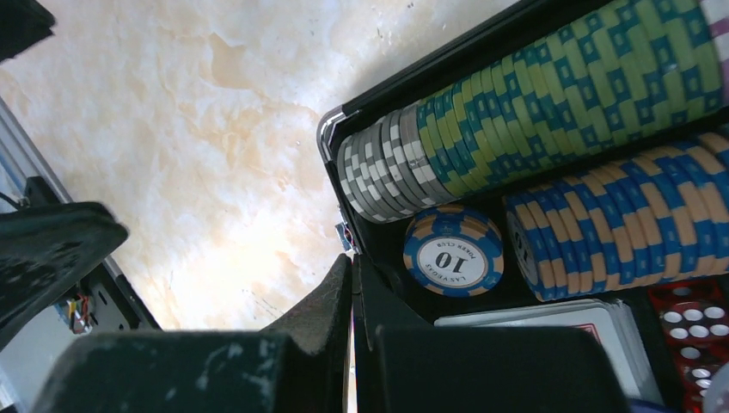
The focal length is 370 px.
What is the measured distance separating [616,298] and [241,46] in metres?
0.22

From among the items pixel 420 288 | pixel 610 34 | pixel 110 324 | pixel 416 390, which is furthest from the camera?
pixel 110 324

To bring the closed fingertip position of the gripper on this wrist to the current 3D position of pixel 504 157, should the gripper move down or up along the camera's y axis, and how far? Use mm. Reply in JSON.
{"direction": "up", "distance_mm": 36}

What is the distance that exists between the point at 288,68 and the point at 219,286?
0.17m

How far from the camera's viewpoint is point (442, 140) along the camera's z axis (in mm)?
120

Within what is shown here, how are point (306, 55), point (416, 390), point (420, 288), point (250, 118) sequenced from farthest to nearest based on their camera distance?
point (250, 118) → point (306, 55) → point (420, 288) → point (416, 390)

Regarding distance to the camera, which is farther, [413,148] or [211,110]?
[211,110]

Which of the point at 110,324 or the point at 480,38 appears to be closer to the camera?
the point at 480,38

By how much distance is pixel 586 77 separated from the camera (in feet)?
0.32

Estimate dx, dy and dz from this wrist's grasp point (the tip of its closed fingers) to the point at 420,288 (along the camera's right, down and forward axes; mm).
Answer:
(28, 14, 13)

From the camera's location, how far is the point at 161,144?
0.896 feet

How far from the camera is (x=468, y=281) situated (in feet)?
0.50

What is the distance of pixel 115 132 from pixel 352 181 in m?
0.26

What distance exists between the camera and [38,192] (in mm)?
379

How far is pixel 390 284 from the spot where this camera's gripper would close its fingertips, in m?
0.02

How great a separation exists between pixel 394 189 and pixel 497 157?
0.121 feet

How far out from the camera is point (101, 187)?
333 millimetres

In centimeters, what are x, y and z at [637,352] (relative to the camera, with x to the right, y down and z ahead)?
(9.3, 4.9, 12.6)

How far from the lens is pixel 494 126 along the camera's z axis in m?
0.11

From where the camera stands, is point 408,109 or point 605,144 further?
point 408,109

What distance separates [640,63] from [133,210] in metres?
0.35

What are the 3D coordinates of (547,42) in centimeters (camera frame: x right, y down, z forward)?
(5.2, -4.8, 10.6)

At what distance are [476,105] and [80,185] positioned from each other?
1.274ft

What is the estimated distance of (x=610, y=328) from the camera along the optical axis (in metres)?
0.12

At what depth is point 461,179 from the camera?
4.84 inches

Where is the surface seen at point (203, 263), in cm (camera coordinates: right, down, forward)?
(-12.3, 4.2, 28.2)

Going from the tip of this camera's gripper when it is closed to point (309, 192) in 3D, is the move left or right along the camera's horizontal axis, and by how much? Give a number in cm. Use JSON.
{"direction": "left", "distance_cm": 2.8}
